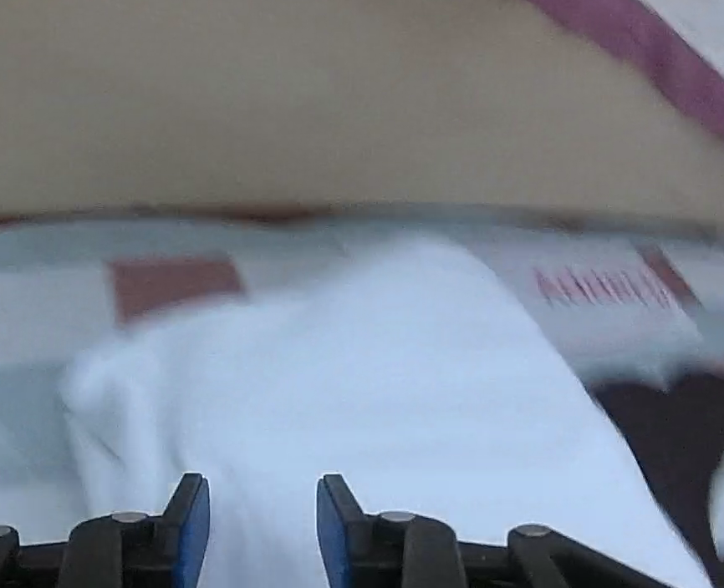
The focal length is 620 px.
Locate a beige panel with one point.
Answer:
(164, 78)

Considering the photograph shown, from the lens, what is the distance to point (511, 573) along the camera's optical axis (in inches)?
3.56

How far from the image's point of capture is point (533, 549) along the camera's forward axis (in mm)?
92

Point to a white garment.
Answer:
[332,397]

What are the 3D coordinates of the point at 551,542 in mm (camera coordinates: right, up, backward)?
(33, -40, -94)

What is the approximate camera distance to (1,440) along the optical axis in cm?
24.7

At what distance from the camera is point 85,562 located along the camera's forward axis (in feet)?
0.255

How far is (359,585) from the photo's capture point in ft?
0.327

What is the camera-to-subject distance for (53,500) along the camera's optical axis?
23.5 centimetres

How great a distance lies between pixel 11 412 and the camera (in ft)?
0.857

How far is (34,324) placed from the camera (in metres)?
0.309
